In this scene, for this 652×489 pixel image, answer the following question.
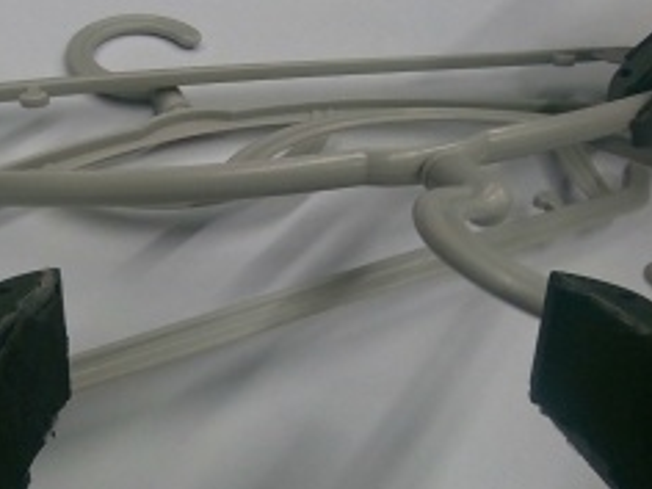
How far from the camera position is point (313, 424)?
180mm

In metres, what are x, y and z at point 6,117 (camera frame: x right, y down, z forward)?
(-0.130, -0.052, 0.231)

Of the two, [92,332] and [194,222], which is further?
[194,222]

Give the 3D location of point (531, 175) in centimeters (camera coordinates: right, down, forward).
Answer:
(8.8, -3.0, 27.6)

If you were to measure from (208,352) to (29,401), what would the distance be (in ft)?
0.361

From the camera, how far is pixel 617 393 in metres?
0.084

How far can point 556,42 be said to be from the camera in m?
0.352

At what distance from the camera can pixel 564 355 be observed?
9.3cm

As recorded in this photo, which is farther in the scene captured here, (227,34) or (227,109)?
(227,34)

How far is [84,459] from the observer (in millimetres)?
157

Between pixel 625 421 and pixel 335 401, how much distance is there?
11.3 cm

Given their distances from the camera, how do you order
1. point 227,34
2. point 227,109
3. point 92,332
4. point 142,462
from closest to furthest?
point 142,462, point 92,332, point 227,109, point 227,34

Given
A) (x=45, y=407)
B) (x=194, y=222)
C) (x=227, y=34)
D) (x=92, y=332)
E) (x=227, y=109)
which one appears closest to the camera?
(x=45, y=407)

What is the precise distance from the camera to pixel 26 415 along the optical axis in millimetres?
76

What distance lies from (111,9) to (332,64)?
114mm

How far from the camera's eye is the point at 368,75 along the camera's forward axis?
0.983ft

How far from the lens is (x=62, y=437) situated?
6.25 inches

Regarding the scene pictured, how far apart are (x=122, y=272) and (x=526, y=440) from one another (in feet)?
0.462

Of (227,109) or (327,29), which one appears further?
(327,29)

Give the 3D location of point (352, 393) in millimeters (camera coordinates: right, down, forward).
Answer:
(8, 47, 189)

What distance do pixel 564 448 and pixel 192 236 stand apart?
141mm

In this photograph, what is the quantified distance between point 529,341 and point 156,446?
0.132 metres

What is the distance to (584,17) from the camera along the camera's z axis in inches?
14.78
